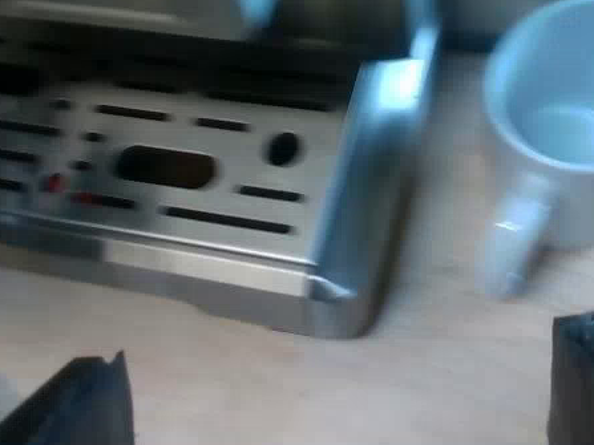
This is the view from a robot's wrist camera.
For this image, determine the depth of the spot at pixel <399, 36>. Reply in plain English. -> The distance from the camera to the spot at pixel <399, 36> is 0.380 metres.
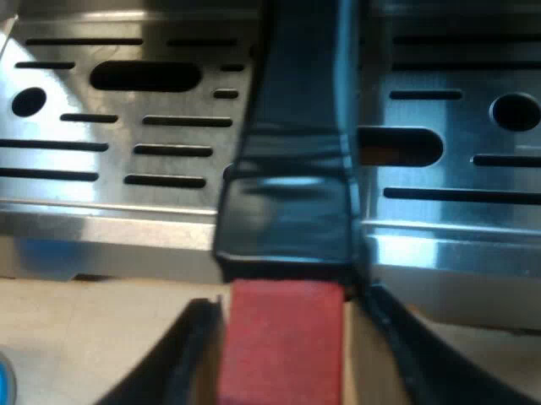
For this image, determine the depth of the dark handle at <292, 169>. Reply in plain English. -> The distance from the camera to the dark handle at <292, 169> is 0.096 metres.
